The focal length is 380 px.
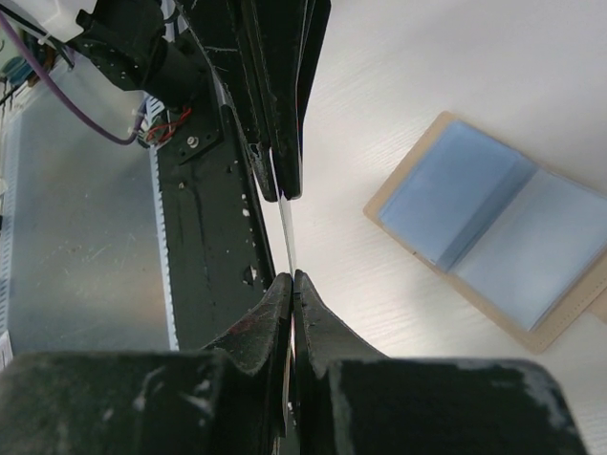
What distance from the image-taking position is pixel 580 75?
258 millimetres

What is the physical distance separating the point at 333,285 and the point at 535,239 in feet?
0.49

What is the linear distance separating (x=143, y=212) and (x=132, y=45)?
190 mm

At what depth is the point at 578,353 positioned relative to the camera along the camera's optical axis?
221 mm

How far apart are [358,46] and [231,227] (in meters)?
0.22

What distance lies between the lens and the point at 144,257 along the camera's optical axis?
0.44m

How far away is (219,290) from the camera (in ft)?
1.21

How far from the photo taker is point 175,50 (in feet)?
1.39

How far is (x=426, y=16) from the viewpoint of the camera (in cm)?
33.1

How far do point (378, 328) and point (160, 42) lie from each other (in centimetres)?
36.5

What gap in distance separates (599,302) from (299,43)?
0.773 feet

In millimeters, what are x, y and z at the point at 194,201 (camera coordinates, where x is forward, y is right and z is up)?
(416, -121, 29)

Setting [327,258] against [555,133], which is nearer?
[555,133]

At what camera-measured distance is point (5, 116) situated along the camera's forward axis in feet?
2.53

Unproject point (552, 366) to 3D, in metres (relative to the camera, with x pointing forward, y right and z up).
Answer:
(0.226, 0.152, -0.085)

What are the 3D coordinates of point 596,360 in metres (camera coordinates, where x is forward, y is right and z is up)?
(0.216, 0.172, -0.078)

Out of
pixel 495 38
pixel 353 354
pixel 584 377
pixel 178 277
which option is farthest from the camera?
pixel 178 277

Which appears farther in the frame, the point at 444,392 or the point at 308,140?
the point at 308,140

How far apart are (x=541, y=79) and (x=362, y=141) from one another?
0.457 ft

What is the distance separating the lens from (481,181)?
27.2 cm

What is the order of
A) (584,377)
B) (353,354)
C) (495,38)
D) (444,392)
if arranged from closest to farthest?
(444,392), (353,354), (584,377), (495,38)

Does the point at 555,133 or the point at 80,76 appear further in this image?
the point at 80,76

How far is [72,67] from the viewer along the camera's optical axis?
667 millimetres
